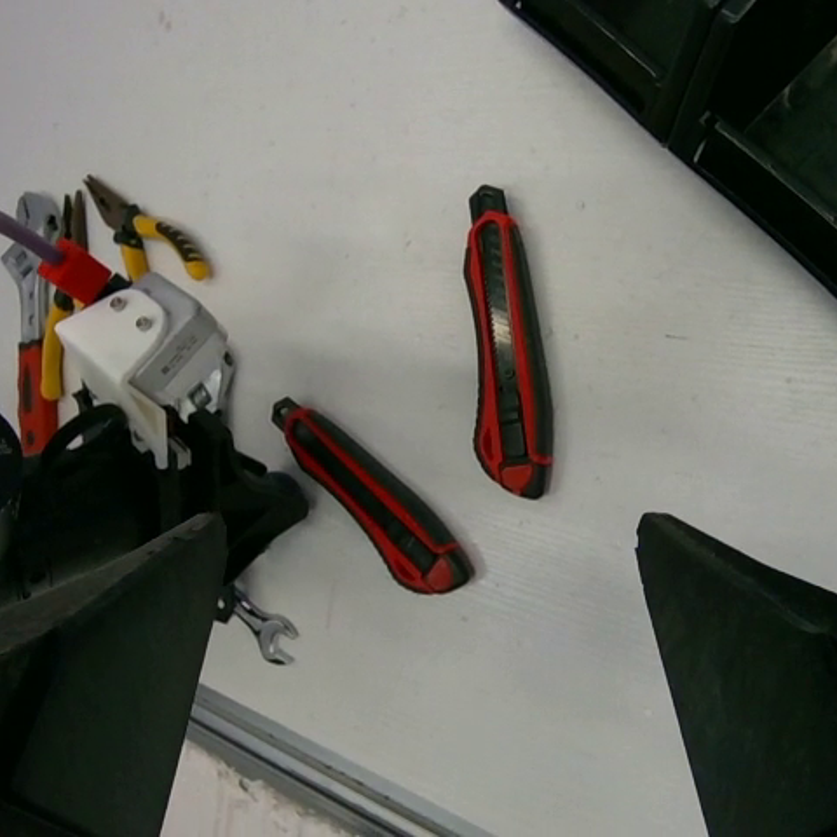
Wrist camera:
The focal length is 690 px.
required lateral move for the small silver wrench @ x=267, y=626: Left.
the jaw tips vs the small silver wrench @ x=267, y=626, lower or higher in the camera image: Higher.
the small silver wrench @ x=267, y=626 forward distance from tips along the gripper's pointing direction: 113 mm.
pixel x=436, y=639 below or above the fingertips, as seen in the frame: Below.
